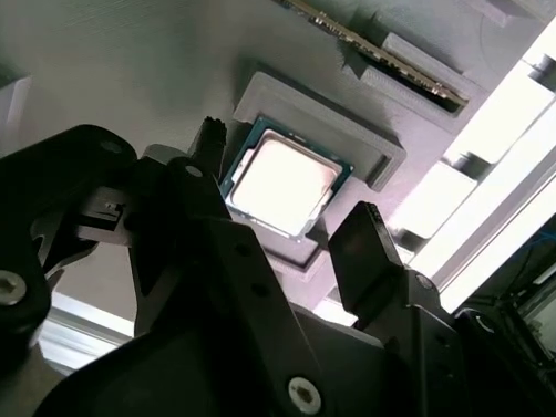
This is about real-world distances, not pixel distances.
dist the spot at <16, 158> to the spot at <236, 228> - 2 inches
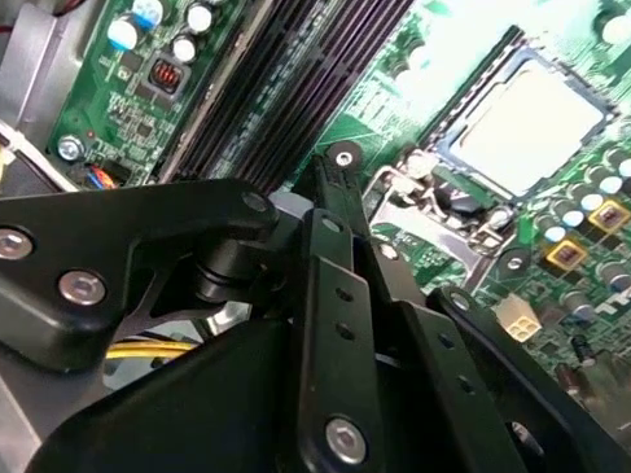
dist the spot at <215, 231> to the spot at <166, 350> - 3 inches
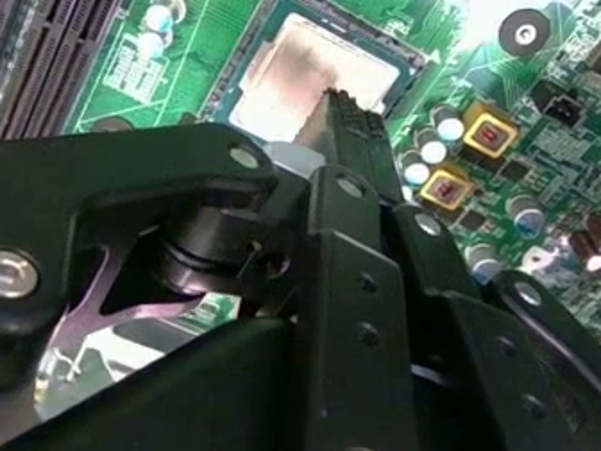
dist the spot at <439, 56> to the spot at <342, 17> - 1 inch
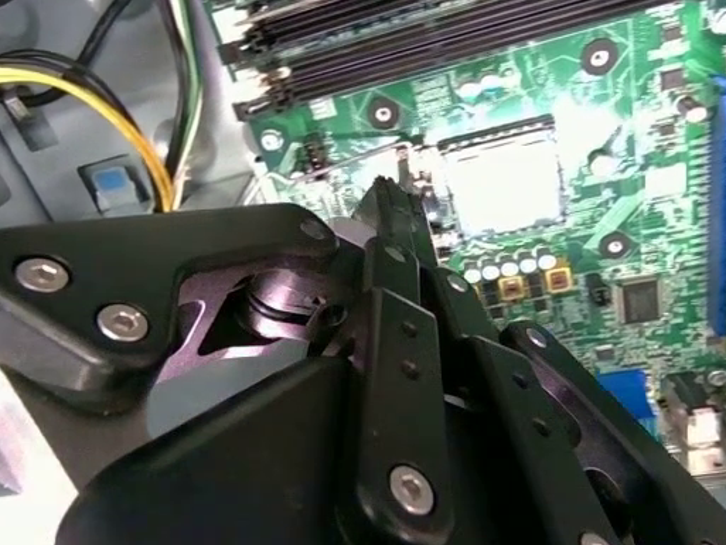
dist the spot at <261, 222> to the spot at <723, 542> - 4 inches
